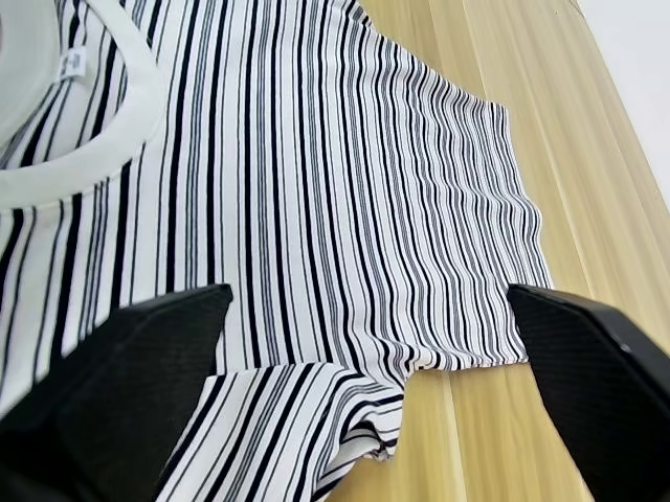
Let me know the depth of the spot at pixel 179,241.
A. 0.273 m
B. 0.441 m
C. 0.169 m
C.
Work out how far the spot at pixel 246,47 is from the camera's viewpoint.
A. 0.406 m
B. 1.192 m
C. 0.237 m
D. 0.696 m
C.
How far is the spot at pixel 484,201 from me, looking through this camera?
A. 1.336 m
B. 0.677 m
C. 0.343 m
C.
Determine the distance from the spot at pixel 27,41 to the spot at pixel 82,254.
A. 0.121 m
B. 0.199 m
A.
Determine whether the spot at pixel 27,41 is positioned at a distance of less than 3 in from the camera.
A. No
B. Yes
A.
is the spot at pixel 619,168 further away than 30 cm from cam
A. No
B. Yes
B.
